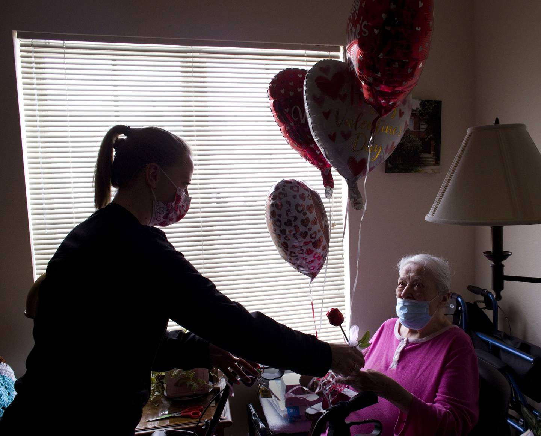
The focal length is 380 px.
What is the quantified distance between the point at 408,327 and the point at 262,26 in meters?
1.82

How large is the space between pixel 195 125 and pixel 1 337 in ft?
5.09

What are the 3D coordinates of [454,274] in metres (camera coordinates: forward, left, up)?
(2.61, -1.25, -0.38)

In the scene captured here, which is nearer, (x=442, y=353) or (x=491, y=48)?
(x=442, y=353)

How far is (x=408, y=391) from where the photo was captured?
4.99ft

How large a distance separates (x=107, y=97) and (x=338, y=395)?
6.45 feet

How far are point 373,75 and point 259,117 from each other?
1.36m

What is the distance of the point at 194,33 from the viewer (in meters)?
2.18

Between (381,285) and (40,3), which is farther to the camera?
(381,285)

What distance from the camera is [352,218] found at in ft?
7.98

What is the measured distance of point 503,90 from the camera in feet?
7.59

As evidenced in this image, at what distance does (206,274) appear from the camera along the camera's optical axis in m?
2.37

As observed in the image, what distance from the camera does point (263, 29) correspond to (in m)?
2.26

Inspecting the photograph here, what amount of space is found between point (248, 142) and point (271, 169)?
0.23 metres

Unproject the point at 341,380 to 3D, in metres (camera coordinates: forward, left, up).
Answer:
(1.37, -0.25, -0.58)

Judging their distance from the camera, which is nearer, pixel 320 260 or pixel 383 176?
pixel 320 260

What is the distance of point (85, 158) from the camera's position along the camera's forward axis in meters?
2.19

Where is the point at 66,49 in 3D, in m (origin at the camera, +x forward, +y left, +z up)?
(2.11, 1.12, 0.92)

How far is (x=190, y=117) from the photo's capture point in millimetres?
2301

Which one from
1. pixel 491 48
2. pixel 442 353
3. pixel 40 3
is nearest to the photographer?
pixel 442 353

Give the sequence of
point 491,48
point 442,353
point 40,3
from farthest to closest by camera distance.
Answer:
point 491,48
point 40,3
point 442,353

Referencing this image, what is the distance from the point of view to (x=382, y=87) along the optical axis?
1122 millimetres

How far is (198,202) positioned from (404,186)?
1.31 meters
